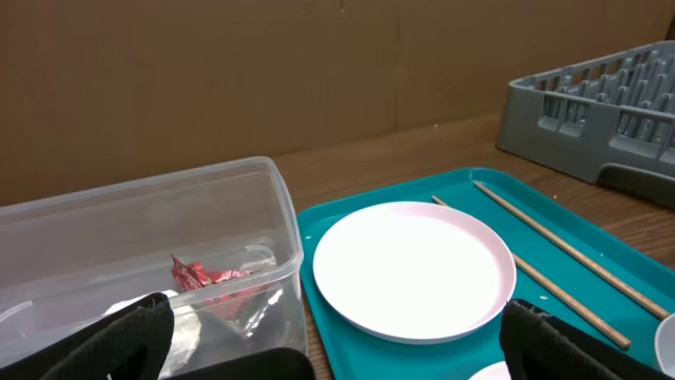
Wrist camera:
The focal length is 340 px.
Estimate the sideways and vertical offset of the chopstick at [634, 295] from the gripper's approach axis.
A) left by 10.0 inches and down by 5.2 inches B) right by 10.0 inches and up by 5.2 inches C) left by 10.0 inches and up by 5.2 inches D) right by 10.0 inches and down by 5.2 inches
D
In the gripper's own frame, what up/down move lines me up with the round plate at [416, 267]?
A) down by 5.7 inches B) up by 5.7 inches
A
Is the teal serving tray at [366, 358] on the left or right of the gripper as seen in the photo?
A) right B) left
A
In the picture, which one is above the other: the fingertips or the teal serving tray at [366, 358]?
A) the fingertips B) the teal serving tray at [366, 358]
A
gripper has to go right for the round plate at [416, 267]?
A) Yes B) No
A
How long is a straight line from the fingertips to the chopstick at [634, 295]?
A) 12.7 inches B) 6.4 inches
A
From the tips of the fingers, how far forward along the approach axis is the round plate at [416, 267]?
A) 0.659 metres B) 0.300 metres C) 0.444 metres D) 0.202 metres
D
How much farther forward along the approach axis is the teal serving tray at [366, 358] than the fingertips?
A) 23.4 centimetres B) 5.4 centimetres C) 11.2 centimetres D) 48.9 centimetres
C
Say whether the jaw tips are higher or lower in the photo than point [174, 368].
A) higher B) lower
A
